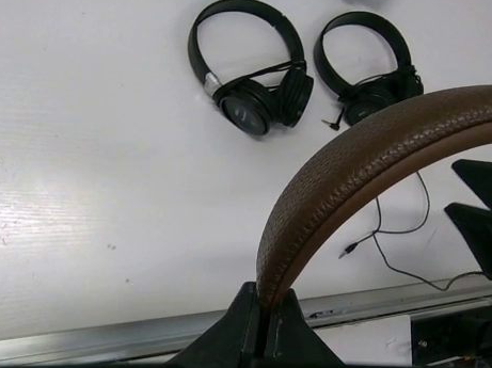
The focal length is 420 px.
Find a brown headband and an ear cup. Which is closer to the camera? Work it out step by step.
Brown headband: at (421, 130), depth: about 10.4 cm
Ear cup: at (248, 104), depth: about 46.6 cm
Comparison: 10.4 < 46.6
Closer: brown headband
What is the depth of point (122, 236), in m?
0.46
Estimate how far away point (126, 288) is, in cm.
45.8
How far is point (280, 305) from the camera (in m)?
0.12
